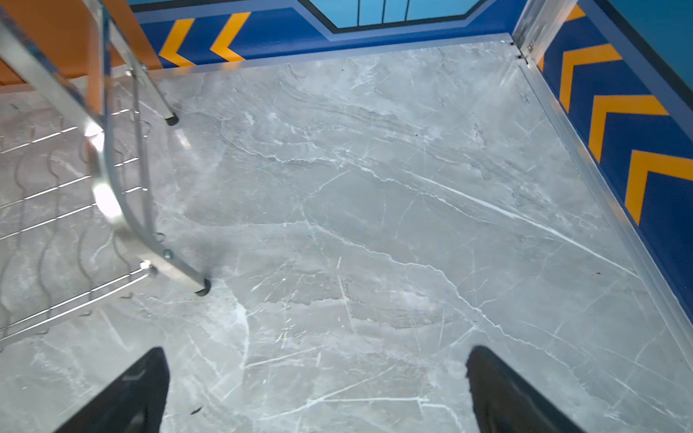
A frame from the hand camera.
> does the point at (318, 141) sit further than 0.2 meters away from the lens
Yes
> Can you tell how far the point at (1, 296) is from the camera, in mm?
285 millimeters
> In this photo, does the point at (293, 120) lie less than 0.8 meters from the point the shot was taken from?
Yes
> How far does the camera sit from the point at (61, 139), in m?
0.367 meters
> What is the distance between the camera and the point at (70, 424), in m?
0.063 meters
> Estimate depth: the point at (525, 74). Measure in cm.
42.7 centimeters
